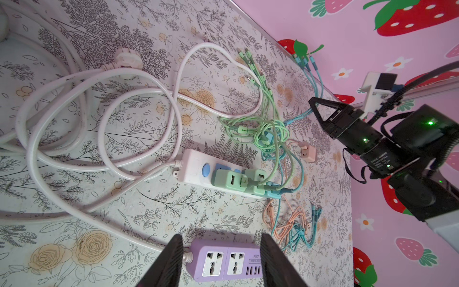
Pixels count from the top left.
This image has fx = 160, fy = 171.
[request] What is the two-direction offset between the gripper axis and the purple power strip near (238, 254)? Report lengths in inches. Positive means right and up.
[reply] (1, -8)
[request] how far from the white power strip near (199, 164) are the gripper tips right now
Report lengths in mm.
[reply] 171
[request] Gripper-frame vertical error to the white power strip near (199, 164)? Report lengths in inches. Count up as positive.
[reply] -2
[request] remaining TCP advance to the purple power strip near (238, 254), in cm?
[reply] 11
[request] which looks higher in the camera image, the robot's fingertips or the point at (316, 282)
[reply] the robot's fingertips
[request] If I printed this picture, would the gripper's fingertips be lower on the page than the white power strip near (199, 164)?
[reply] yes
